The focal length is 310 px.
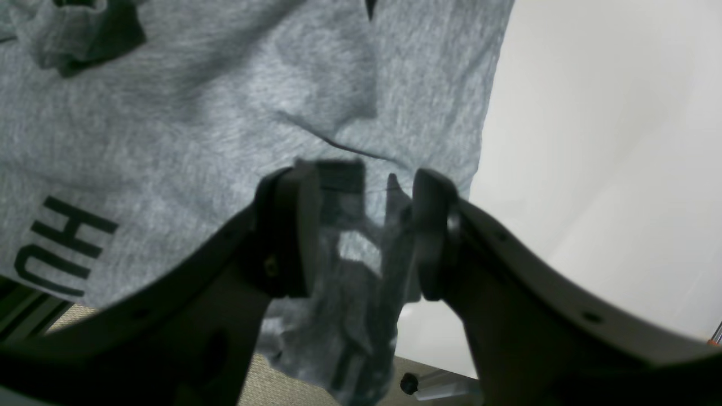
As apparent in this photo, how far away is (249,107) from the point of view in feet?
0.504

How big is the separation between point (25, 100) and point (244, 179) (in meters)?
0.100

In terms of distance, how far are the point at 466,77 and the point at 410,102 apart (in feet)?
0.112

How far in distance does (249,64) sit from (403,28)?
0.259 ft

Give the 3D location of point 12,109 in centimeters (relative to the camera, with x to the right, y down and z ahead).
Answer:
(-15.9, -4.3, 13.7)

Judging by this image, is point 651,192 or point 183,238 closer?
point 183,238

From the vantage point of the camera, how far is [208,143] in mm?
158

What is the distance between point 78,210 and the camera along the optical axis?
6.17 inches

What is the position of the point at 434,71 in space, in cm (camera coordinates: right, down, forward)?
(3.9, -7.1, 16.6)

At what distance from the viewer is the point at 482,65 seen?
16.9 cm

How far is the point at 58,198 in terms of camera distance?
15.4cm

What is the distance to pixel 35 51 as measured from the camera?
0.130 metres

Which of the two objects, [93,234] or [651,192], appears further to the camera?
[651,192]

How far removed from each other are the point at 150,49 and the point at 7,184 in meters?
0.100

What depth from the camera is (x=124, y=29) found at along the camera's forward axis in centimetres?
13.3

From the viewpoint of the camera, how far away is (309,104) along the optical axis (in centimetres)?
15.6

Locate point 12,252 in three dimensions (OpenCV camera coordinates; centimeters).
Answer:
(-18.0, 2.5, 15.6)

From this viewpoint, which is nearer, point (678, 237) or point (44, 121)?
point (44, 121)

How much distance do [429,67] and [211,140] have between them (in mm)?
120

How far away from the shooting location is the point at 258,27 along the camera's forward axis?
0.143 metres

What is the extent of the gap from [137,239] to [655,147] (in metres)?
0.345
